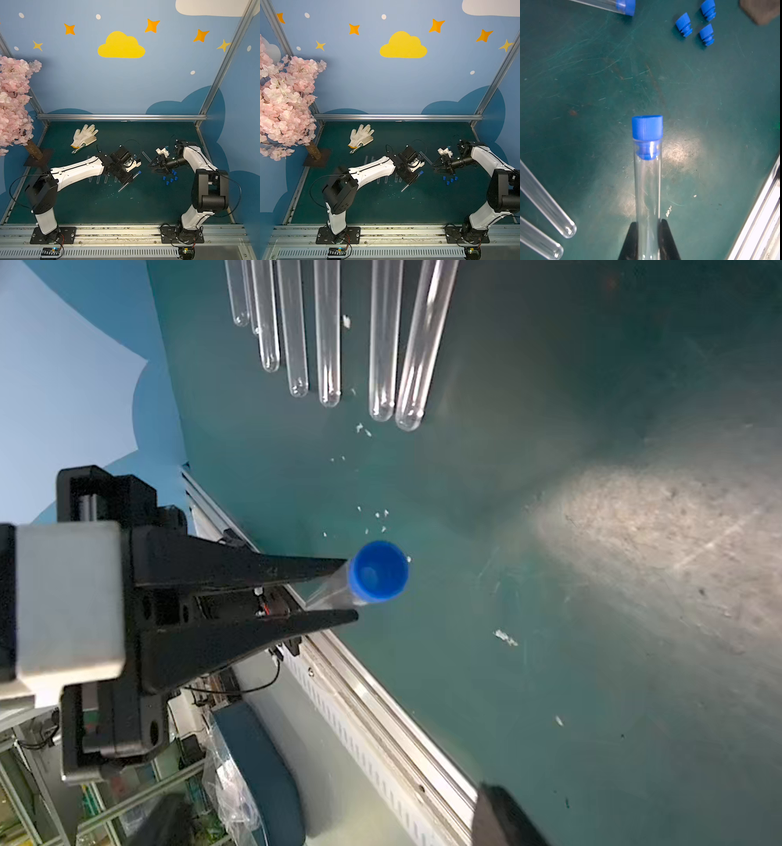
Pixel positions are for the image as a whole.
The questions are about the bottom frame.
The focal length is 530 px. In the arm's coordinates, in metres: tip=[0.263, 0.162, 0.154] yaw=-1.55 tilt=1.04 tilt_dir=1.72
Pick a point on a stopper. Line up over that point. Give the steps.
Stopper: at (376, 574)
Spot straight below the gripper: (755, 560)
Error right in the picture ≈ -0.068 m
Error up in the picture ≈ -0.016 m
Picture right, in the arm's axes = (cos(yaw), sin(yaw)) = (cos(-1.55), sin(-1.55)) = (0.021, -1.000)
Picture up, in the arm's axes = (-sin(yaw), cos(yaw)) = (1.000, 0.021)
Move = error right × picture right + error up × picture up = -0.068 × (0.021, -1.000) + (-0.016) × (1.000, 0.021) = (-0.017, 0.068) m
Target = tip + move = (0.263, 0.162) + (-0.017, 0.068) = (0.246, 0.230) m
Distance to move = √((-0.017)² + 0.068²) = 0.070 m
Lined up already (within 0.02 m)? 0.070 ≥ 0.02, so no
